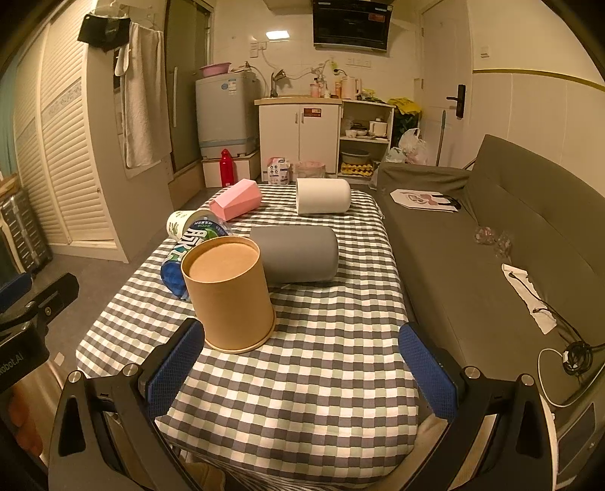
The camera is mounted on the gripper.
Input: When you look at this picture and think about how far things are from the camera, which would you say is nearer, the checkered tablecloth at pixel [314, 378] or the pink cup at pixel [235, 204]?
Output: checkered tablecloth
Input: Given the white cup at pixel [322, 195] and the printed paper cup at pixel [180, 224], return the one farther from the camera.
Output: white cup
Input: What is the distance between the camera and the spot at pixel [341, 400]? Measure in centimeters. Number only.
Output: 17.0
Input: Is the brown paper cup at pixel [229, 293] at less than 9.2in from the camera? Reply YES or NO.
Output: YES
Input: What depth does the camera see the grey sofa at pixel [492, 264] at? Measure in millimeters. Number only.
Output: 635
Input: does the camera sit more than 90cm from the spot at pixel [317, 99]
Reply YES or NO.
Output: YES
